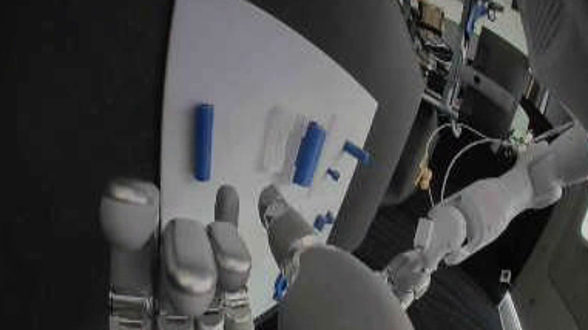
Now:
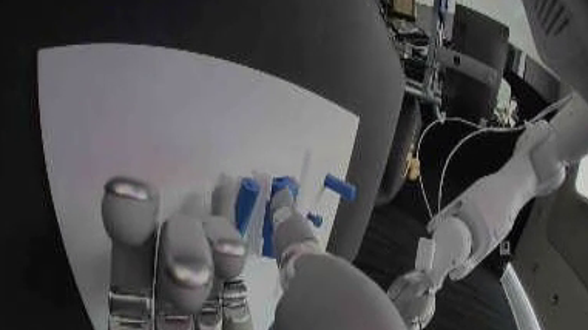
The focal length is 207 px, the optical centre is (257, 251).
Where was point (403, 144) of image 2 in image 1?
[417, 148]
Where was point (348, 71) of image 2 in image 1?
[372, 60]
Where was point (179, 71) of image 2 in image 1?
[261, 22]
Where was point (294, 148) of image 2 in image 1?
[324, 107]
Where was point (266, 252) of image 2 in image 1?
[297, 178]
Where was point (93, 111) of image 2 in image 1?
[205, 25]
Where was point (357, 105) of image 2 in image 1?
[376, 90]
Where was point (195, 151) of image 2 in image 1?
[260, 80]
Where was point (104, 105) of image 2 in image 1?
[213, 24]
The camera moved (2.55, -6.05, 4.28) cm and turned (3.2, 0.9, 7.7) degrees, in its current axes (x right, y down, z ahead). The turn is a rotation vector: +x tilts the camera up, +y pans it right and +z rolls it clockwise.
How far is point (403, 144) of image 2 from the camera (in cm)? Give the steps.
Match in image 1: (417, 148)
Lens distortion: too large to triangulate
Depth by eye ≈ 112.5 cm
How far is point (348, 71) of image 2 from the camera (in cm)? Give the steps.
Match in image 1: (372, 60)
Lens distortion: too large to triangulate
Depth by eye ≈ 22.7 cm
